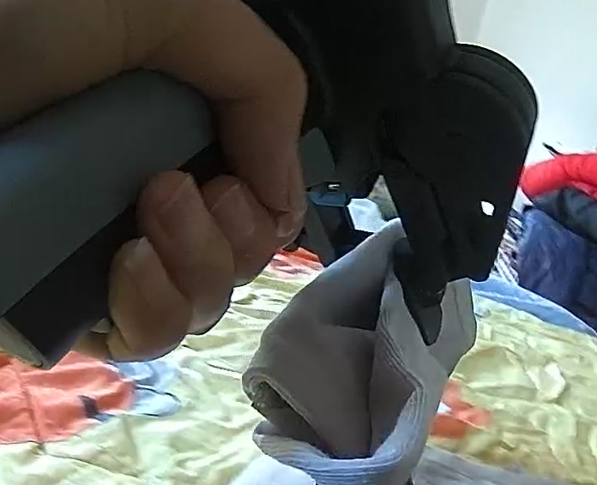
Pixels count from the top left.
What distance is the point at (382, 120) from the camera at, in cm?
About 17.0 cm

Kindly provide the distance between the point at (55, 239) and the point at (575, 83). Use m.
About 2.674 m

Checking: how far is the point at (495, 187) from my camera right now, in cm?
About 17.7 cm

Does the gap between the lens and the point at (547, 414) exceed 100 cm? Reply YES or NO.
NO

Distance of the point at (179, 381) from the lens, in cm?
About 36.1 cm

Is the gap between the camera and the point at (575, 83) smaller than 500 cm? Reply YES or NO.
YES

